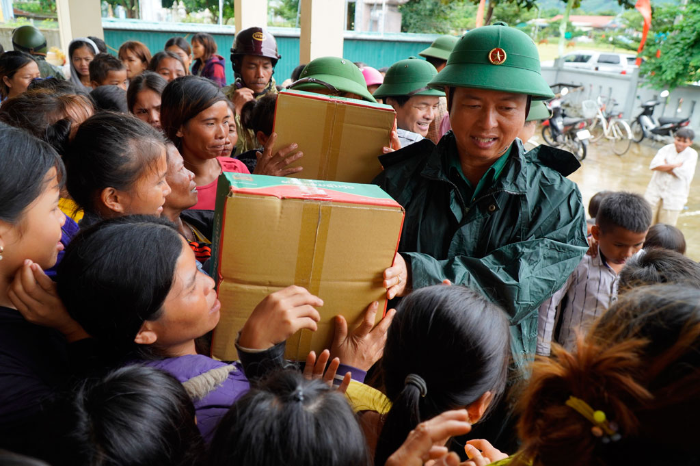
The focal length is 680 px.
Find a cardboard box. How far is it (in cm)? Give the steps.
Position in the image: (300, 251)
Edges: (212, 269), (401, 227)
Size in the image = √((401 − 212)² + (269 − 227)²) = 194 px
Physical size ≈ 37.9 cm
Distance = focal length × physical size ÷ size in the image = 680 × 37.9 ÷ 194 = 132.8 cm
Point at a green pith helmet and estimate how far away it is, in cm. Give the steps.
Position in the image: (495, 62)
Edges: (448, 58), (539, 66)
Size in the image = √((539 − 448)² + (66 − 58)²) = 91 px
Physical size ≈ 21.3 cm
Distance = focal length × physical size ÷ size in the image = 680 × 21.3 ÷ 91 = 159.2 cm
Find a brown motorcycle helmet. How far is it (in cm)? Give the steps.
Position in the image: (253, 46)
Edges: (231, 53), (275, 40)
Size in the image = √((275 − 231)² + (53 − 40)²) = 46 px
Physical size ≈ 21.4 cm
Distance = focal length × physical size ÷ size in the image = 680 × 21.4 ÷ 46 = 316.3 cm
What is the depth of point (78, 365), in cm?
127.2
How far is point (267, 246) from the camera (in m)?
1.31
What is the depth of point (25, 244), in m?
1.27
